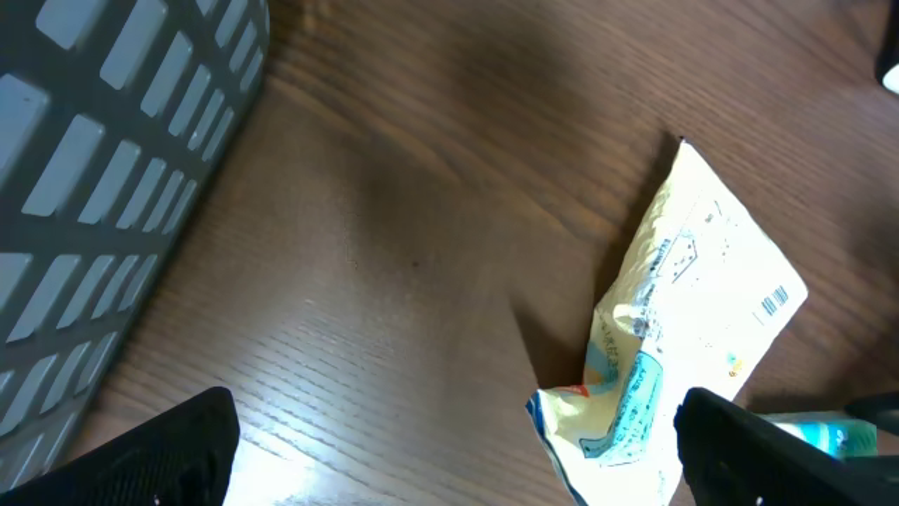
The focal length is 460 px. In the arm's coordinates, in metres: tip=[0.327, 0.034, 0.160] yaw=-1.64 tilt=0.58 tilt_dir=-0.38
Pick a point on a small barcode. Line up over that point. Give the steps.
Small barcode: pixel (777, 301)
Spot straight below the gripper: (392, 338)
Gap right in the image ≈ 0.222 m
Gap up in the image ≈ 0.022 m
Image right, in the arm's axes = (cos(yaw), sin(yaw)) = (cos(-1.64), sin(-1.64)) = (-0.069, -0.998)
Image up, in the arm's axes = (-sin(yaw), cos(yaw)) = (0.998, -0.069)
Move = gap right · image right + gap up · image up = 0.222 · (-0.069, -0.998) + 0.022 · (0.998, -0.069) = (0.007, -0.223) m
New position = tip + move = (0.327, 0.034) + (0.007, -0.223) = (0.334, -0.189) m
Distance to move = √(0.007² + (-0.223)²) = 0.223 m
Already lined up (within 0.02 m)? 0.223 ≥ 0.02, so no
